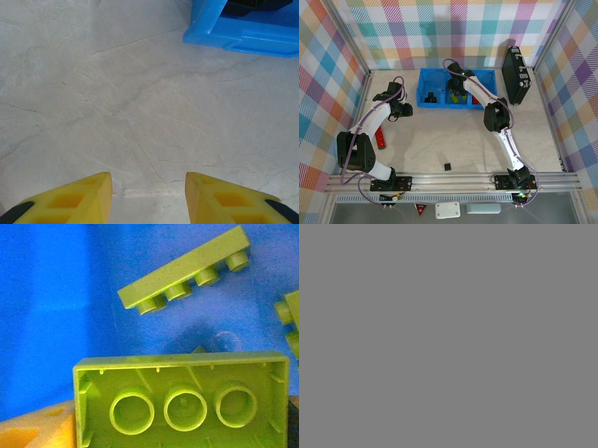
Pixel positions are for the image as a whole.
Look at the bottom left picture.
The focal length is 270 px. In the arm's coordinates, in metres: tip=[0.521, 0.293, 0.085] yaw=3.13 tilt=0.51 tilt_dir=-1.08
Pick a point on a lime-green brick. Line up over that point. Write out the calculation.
Lime-green brick: pixel (171, 447)
Spot straight below the gripper: (185, 412)
Offset right in the picture ≈ -0.002 m
Offset up in the picture ≈ -0.008 m
Picture right, in the arm's axes = (cos(yaw), sin(yaw)) = (cos(3.13), sin(3.13)) = (-1.000, 0.012)
Picture up, in the arm's axes = (-sin(yaw), cos(yaw)) = (-0.012, -1.000)
Move = offset right × picture right + offset up × picture up = -0.002 × (-1.000, 0.012) + (-0.008) × (-0.012, -1.000) = (0.002, 0.008) m
New position = tip + move = (0.521, 0.293) + (0.002, 0.008) = (0.523, 0.301) m
Length of the move = √(0.002² + 0.008²) = 0.008 m
Already lined up (within 0.02 m)? 0.008 < 0.02, so yes
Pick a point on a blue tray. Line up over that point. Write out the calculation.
Blue tray: pixel (26, 282)
Spot straight below the gripper: (185, 412)
Offset right in the picture ≈ -0.072 m
Offset up in the picture ≈ 0.047 m
Picture right, in the arm's axes = (cos(yaw), sin(yaw)) = (cos(3.13), sin(3.13)) = (-1.000, 0.012)
Picture up, in the arm's axes = (-sin(yaw), cos(yaw)) = (-0.012, -1.000)
Move = offset right × picture right + offset up × picture up = -0.072 × (-1.000, 0.012) + 0.047 × (-0.012, -1.000) = (0.071, -0.048) m
New position = tip + move = (0.521, 0.293) + (0.071, -0.048) = (0.592, 0.245) m
Length of the move = √(0.071² + (-0.048)²) = 0.086 m
Already lined up (within 0.02 m)? 0.086 ≥ 0.02, so no
